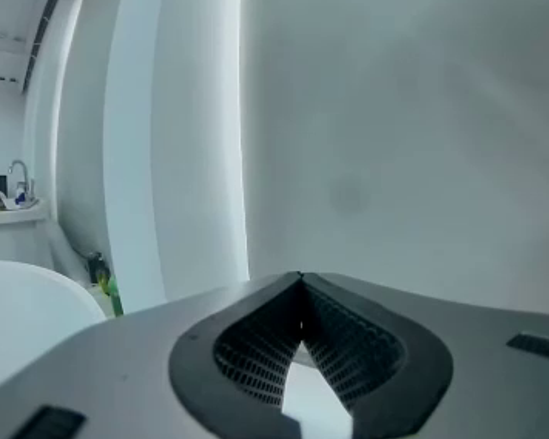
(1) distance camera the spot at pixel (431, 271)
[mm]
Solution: 295
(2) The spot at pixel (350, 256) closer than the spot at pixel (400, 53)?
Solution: No
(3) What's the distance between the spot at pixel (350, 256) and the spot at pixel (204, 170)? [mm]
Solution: 275
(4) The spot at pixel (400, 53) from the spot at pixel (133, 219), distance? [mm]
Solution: 480
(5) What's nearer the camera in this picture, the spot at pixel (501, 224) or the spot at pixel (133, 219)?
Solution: spot at pixel (501, 224)
